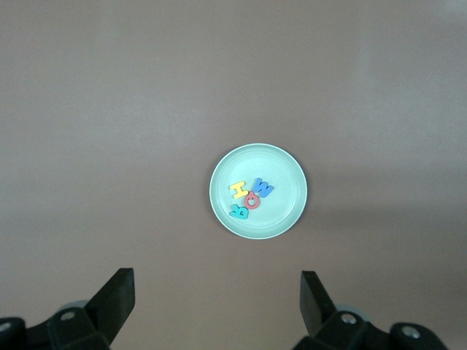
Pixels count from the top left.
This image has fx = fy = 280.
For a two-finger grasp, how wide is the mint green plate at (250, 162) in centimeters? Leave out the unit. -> 19.9
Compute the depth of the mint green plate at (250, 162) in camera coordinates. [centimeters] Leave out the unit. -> 59.5
